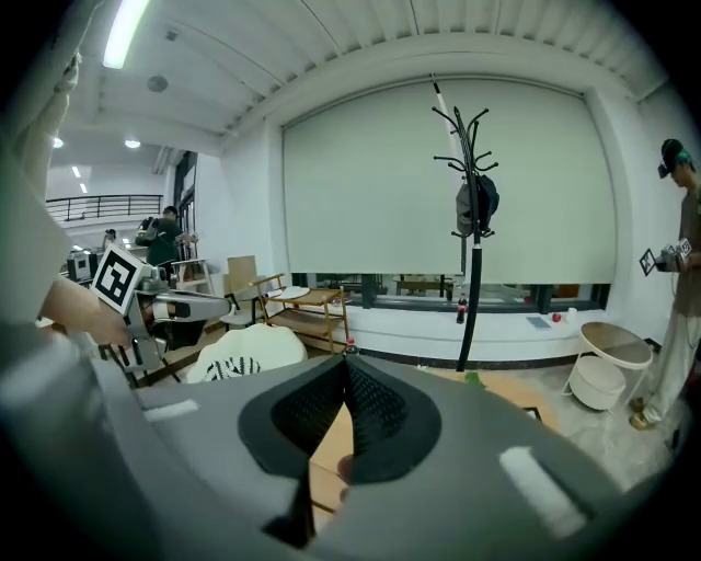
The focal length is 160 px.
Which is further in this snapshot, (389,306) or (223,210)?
(223,210)

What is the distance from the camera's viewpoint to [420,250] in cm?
125.4

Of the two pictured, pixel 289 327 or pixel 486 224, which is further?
pixel 289 327

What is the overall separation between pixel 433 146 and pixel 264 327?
1948mm

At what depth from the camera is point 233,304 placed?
5.090 ft

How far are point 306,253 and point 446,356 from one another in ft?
5.228

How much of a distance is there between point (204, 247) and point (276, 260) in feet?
6.332

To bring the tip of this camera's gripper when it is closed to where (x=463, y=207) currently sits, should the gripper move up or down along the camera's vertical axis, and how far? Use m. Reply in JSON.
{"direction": "up", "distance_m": 0.365}

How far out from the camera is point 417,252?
4.143 ft

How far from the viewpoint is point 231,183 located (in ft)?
6.083

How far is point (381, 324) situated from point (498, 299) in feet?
3.805

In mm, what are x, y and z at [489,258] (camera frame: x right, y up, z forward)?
(1089, 80, 1022)

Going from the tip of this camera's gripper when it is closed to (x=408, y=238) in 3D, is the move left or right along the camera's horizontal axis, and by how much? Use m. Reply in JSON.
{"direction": "right", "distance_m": 0.518}

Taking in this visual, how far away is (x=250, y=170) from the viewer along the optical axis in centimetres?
165.5

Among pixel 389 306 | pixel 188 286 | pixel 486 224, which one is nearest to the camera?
pixel 486 224

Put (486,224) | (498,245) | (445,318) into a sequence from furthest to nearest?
(445,318)
(498,245)
(486,224)

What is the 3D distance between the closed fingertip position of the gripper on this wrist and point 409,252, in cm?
131.3

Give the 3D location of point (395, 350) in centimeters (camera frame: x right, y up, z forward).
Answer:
(42.5, -67.1, 125.9)

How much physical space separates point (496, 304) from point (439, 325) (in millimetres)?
663

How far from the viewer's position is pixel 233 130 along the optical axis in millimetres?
1583

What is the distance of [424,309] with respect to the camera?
1.406m

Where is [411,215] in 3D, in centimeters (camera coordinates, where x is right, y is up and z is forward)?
(53.1, 42.4, 123.6)

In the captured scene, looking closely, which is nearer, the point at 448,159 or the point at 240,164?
the point at 448,159

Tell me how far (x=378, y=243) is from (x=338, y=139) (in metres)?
1.077

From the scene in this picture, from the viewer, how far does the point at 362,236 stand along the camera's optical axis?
56.72 inches

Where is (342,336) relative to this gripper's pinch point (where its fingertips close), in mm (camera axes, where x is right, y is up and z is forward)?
(-11, -551, 1303)

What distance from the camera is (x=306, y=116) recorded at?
1.438 metres
